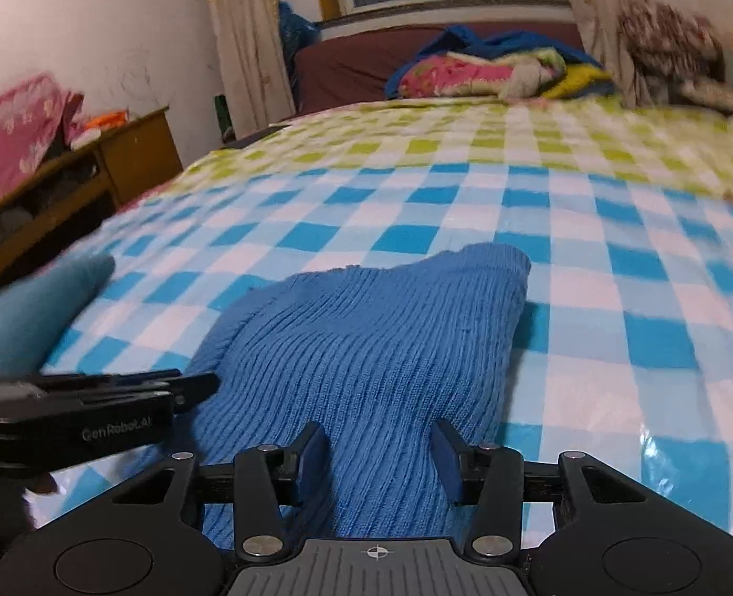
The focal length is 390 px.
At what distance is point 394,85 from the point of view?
1.767m

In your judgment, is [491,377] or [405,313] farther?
[405,313]

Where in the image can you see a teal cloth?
(21, 310)

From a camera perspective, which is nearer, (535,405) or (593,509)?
(593,509)

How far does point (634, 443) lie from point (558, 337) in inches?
3.58

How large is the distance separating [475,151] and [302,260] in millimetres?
365

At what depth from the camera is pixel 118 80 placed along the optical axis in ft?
4.946

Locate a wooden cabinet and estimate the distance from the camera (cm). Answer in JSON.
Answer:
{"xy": [116, 152], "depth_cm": 115.5}

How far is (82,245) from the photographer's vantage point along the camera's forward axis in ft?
2.404

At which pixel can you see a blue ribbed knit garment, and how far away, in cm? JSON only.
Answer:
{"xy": [378, 331], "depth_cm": 19.2}

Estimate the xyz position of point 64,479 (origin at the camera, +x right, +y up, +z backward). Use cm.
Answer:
(-22.6, -12.6, -20.3)

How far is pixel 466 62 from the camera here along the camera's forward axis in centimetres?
148.5

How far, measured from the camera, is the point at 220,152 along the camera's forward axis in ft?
3.465

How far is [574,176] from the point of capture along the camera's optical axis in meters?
0.457

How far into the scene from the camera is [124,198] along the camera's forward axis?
1219mm

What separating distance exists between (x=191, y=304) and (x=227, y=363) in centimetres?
17.4

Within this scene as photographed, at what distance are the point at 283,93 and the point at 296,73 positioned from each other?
6.16 inches

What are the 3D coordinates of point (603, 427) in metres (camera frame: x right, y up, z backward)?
(0.125, -0.065, -0.171)

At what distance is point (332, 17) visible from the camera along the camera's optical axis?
195.4 cm

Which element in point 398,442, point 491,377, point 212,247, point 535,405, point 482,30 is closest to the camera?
point 398,442
